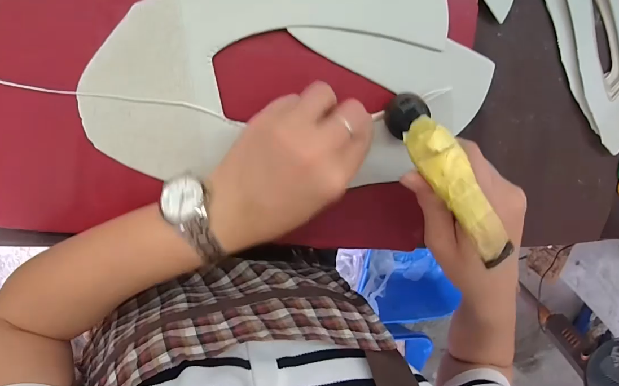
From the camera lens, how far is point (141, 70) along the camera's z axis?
0.668 ft

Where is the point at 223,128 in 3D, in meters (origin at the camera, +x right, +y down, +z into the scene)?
(-0.058, -0.045, 0.234)

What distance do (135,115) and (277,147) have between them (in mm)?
105

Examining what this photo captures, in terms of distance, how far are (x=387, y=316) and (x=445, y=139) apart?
4.588 feet

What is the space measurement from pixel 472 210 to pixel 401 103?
108 millimetres

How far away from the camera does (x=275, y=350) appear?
0.694 feet

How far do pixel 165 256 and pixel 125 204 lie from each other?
6.8 centimetres

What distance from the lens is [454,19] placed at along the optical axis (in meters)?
0.241

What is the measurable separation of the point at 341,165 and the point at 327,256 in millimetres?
325

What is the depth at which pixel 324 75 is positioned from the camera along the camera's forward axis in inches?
9.34

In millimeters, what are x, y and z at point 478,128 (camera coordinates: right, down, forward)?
(164, -65, 304)

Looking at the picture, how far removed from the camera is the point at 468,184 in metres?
0.175

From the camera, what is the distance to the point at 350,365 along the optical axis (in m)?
0.211

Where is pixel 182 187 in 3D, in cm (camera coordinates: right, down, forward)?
(-7.9, -0.4, 20.9)

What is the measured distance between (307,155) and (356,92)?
0.084 metres

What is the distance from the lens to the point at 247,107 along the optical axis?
0.234 metres

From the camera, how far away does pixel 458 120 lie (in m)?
0.278

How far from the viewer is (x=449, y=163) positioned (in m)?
0.182
